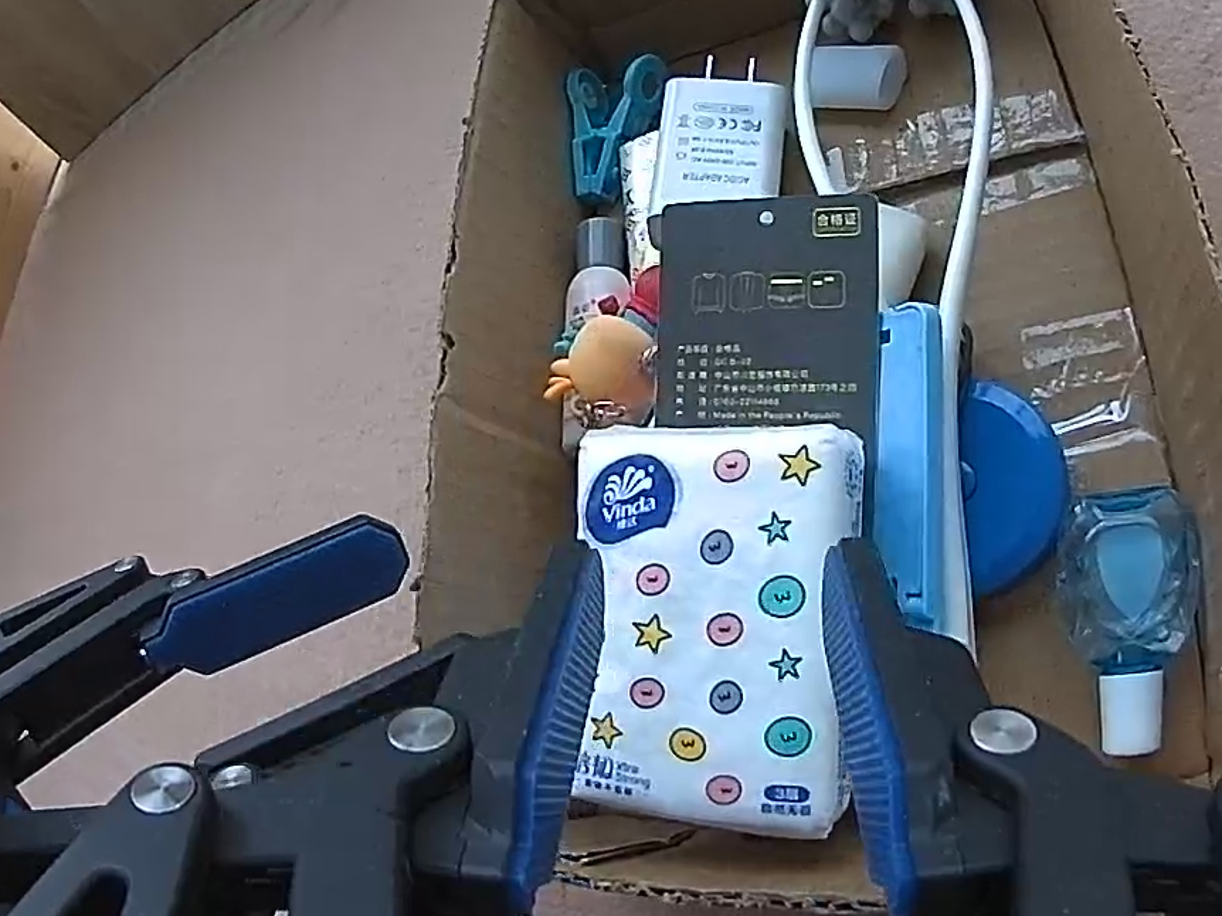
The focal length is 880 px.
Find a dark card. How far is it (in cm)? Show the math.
Location: (771, 285)
Edge pixels: (663, 315), (878, 320)
Size in the image = sqrt((878 - 663)^2 + (320 - 315)^2) = 215 px
True size ≈ 4.7 cm
Depth = focal length * true size / size in the image = 880 * 4.7 / 215 = 19.2 cm
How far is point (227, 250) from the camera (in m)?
0.412
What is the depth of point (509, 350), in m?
0.232
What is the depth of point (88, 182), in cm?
59.1
